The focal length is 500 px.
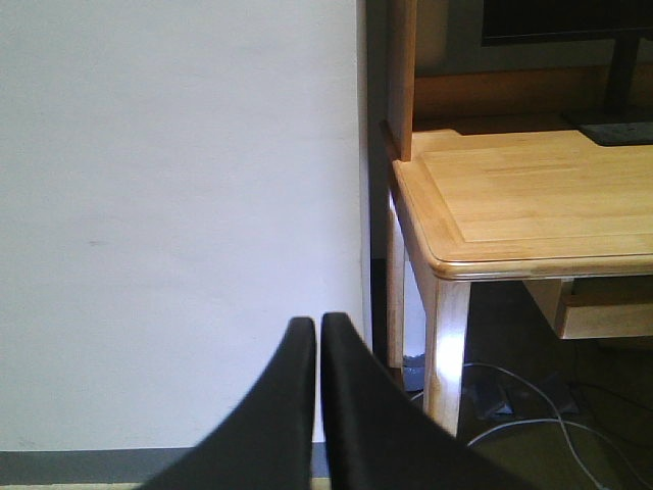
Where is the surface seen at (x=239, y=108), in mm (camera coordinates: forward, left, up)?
(747, 114, 168)

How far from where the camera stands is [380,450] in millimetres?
67

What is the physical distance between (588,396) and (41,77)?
1.384m

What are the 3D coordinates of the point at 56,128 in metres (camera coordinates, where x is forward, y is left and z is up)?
(0.760, 0.387, 0.141)

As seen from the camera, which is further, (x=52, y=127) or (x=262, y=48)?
(x=52, y=127)

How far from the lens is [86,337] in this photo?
0.940 m

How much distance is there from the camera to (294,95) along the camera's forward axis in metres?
0.738

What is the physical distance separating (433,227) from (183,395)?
0.665 meters

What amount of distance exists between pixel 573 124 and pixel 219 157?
1.969 ft

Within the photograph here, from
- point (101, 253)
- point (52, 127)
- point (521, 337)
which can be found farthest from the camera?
point (521, 337)

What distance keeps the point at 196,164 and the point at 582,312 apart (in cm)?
56.0

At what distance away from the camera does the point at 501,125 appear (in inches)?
35.76

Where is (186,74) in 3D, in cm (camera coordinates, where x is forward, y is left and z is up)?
(72.4, 18.5, 21.2)

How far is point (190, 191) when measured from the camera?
806mm

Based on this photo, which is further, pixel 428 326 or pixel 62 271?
pixel 62 271

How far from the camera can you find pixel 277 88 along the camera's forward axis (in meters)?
0.734

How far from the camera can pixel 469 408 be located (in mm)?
1287

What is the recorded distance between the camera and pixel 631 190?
2.103 feet

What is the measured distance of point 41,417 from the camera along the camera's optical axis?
1.027 m

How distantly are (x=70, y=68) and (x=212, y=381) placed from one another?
60.8 cm

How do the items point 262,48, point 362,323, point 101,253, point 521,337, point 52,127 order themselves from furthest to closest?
point 521,337 > point 362,323 > point 101,253 > point 52,127 > point 262,48

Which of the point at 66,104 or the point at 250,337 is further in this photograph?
the point at 250,337

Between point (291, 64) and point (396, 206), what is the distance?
26.3cm
